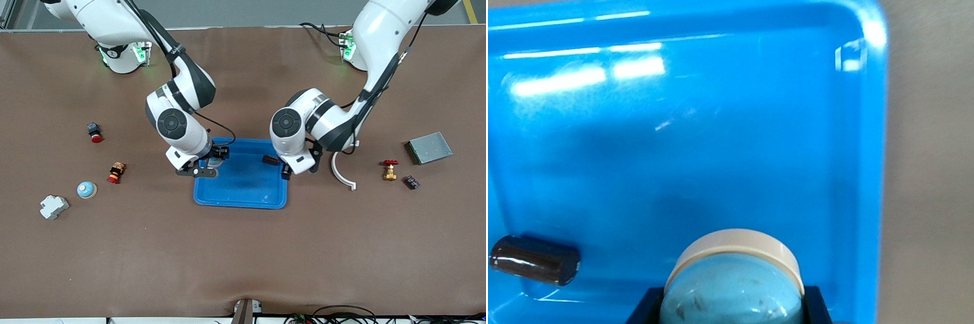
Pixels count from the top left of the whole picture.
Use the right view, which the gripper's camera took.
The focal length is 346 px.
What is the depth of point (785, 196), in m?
0.26
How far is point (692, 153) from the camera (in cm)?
25.6
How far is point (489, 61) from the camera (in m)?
0.26
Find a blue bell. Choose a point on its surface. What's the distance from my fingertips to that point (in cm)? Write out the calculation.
Where the fingertips would meet: at (732, 300), depth ≈ 16.4 cm
Blue bell: at (733, 309), depth ≈ 12.0 cm
Ahead = object depth − fingertip depth = 12.0 − 16.4 = -4.4 cm
Right of the fingertips ≈ 0.3 cm
Down from the fingertips ≈ -1.3 cm
Straight-line distance = √(ahead² + right² + down²) = √((-4.4)² + 0.3² + (-1.3)²) = 4.6 cm
